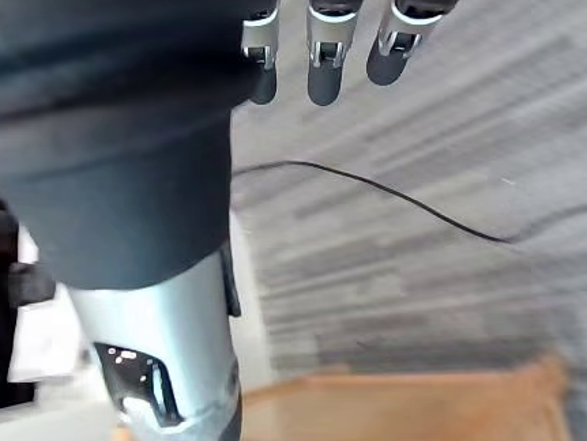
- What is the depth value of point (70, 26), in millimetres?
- 35 mm.
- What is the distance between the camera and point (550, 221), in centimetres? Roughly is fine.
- 54 cm.
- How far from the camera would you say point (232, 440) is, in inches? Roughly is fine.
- 4 in.
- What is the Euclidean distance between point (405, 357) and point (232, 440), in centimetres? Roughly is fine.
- 63 cm.
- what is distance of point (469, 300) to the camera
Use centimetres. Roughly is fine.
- 61 cm.
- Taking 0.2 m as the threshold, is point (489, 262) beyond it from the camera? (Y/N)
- Y.
